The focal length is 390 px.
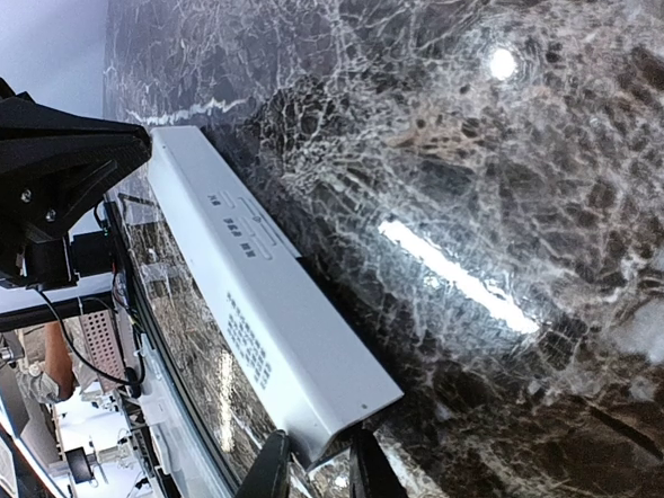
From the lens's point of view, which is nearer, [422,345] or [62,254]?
[422,345]

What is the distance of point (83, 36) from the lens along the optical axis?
46.2cm

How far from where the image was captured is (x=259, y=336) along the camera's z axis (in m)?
0.09

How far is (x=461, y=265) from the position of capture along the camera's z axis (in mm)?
74

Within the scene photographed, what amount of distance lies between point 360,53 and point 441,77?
2.5 cm

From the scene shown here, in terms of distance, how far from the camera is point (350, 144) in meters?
0.09

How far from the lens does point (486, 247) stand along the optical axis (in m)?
0.07

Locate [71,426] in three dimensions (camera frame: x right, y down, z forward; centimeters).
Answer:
(-251.3, 172.7, 288.1)

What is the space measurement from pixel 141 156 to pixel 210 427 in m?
0.21

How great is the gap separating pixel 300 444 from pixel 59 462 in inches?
153.77

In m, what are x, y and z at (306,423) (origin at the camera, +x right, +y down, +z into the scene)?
(-0.006, 0.039, 0.081)

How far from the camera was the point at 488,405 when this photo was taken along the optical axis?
0.07 m

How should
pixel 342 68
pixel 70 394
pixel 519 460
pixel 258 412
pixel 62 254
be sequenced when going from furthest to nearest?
pixel 70 394 > pixel 62 254 > pixel 258 412 > pixel 342 68 > pixel 519 460

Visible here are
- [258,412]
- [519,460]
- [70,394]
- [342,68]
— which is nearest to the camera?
[519,460]

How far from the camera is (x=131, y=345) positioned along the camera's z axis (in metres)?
0.63

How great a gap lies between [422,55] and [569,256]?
0.158 ft

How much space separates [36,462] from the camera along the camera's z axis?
2.71 metres

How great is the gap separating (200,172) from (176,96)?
9.3 cm

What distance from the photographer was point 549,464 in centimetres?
6.1

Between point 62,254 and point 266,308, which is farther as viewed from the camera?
point 62,254

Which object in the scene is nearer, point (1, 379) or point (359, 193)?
point (359, 193)

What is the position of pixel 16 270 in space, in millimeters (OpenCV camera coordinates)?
(-165, 11, 156)

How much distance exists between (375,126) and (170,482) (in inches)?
33.84
